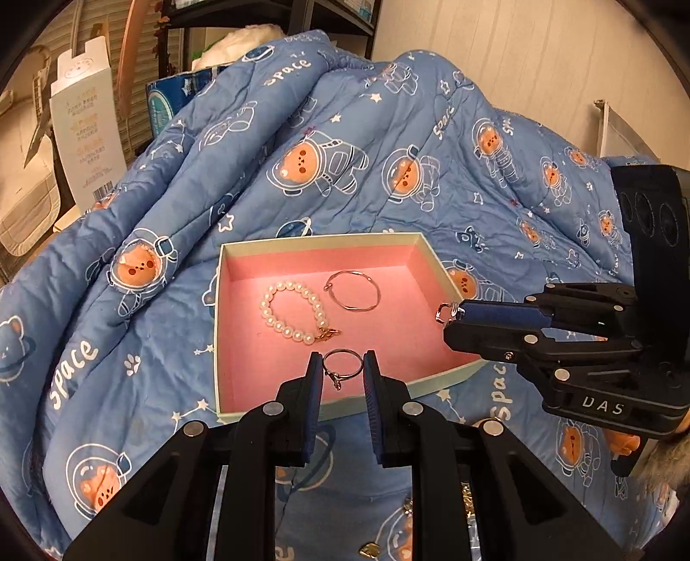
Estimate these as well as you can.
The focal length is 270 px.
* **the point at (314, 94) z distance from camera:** 290 millimetres
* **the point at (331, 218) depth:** 311 millimetres
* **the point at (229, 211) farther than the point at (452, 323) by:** 129 millimetres
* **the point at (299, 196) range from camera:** 275 millimetres
